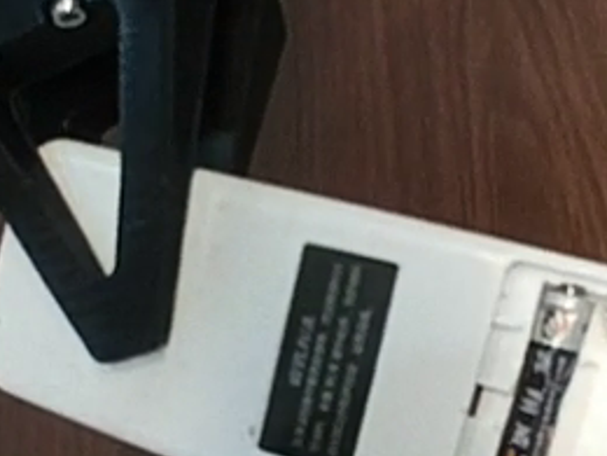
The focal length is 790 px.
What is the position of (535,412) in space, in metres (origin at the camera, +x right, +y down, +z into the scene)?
(0.038, 0.030, 0.122)

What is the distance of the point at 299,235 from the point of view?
0.13 meters

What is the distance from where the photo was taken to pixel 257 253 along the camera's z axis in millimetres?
135

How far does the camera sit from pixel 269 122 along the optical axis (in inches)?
14.64

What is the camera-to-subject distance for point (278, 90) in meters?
0.38

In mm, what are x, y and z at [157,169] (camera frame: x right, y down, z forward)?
(-25, -10, 133)

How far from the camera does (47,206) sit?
140 millimetres

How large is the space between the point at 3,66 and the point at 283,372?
78 mm

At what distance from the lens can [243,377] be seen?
0.13 m

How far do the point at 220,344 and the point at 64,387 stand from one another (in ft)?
0.11

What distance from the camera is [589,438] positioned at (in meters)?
0.12

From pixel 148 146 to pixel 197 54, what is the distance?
1.8cm

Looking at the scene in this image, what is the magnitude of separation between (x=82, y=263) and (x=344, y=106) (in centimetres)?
23.0

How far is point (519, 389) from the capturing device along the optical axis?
0.404ft

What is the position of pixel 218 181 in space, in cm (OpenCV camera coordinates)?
(-1.5, -0.8, 13.9)

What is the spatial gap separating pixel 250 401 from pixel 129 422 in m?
0.03

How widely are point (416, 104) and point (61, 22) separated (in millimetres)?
219

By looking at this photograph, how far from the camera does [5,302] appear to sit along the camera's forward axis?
0.492 ft
